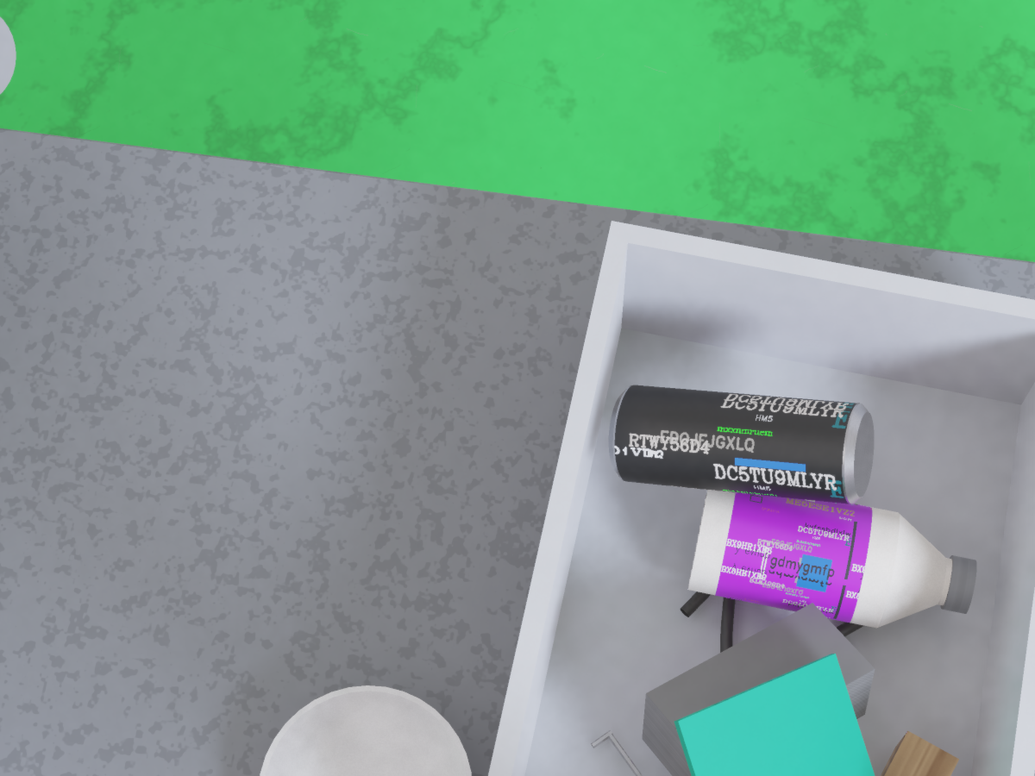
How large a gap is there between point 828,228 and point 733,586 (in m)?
1.06

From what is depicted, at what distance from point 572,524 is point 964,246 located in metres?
1.11

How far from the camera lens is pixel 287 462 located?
118.2cm

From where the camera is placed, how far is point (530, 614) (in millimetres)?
1022

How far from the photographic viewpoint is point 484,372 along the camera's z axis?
3.938 feet

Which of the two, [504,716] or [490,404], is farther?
[490,404]

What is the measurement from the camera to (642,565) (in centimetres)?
115.2

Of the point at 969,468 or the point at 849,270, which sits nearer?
the point at 849,270

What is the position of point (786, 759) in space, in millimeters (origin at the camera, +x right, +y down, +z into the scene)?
(136, 187, 1025)

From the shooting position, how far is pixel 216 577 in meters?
1.16

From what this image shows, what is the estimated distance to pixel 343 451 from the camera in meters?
1.18

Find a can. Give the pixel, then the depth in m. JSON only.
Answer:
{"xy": [743, 443], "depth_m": 1.058}

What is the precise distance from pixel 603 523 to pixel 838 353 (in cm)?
16.8

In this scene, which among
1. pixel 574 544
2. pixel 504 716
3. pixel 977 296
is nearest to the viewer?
pixel 504 716

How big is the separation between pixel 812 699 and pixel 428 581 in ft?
0.78

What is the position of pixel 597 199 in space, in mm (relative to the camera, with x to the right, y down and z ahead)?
(83, -197, 2121)

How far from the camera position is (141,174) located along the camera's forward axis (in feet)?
4.11

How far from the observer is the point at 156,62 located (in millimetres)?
2191
